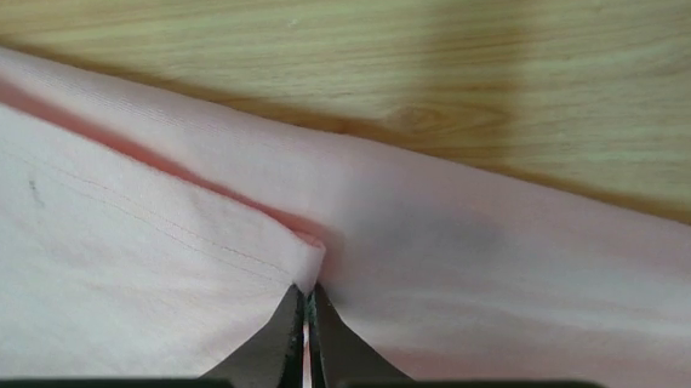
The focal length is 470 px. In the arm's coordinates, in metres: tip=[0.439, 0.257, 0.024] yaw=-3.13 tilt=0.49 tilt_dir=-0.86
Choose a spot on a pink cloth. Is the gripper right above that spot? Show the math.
Pink cloth: pixel (124, 226)
Spot straight below the gripper: (308, 299)
Error right in the picture ≈ -0.065 m
Error up in the picture ≈ 0.017 m
Picture right, in the arm's axes = (cos(yaw), sin(yaw)) = (cos(-3.13), sin(-3.13)) = (-1.000, -0.012)
Picture up, in the arm's axes = (-sin(yaw), cos(yaw)) = (0.012, -1.000)
Move = error right * picture right + error up * picture up = -0.065 * (-1.000, -0.012) + 0.017 * (0.012, -1.000) = (0.065, -0.016) m
Target = tip + move = (0.439, 0.257) + (0.065, -0.016) = (0.504, 0.241) m
Length of the move = sqrt(0.065^2 + (-0.016)^2) = 0.067 m
Lined up (within 0.02 m)? 0.067 >= 0.02, so no
